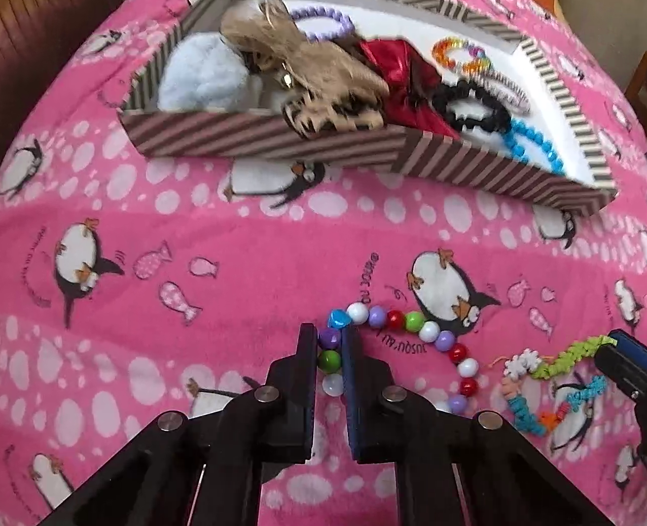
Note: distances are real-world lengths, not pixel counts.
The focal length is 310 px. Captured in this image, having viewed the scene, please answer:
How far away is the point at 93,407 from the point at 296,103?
166 mm

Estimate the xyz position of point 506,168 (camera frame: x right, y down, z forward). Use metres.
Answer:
(0.100, -0.052, 0.145)

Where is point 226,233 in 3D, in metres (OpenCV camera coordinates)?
(-0.046, -0.014, 0.143)

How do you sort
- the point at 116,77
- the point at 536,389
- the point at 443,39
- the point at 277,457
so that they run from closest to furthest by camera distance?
the point at 277,457, the point at 536,389, the point at 116,77, the point at 443,39

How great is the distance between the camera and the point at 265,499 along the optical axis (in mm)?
104

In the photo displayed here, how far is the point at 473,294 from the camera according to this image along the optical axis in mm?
147

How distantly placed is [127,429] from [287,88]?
0.198 metres

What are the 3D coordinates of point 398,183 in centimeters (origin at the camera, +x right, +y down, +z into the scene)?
(4.1, -4.3, 16.4)

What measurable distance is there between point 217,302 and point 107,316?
5.7cm

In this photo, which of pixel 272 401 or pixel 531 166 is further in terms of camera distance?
pixel 531 166

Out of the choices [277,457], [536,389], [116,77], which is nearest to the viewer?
[277,457]

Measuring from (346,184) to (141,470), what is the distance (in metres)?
0.149

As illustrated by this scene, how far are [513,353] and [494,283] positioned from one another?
0.131ft

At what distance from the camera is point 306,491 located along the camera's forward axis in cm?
10.7

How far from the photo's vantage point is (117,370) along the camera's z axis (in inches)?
4.44

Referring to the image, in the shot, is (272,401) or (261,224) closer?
(272,401)

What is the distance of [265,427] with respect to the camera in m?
0.066

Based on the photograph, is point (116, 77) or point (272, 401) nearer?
point (272, 401)

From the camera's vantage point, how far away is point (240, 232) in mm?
144

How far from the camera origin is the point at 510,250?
160mm

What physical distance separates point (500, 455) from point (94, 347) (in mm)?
158

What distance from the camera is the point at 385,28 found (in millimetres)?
225

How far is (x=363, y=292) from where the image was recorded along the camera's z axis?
5.54 inches
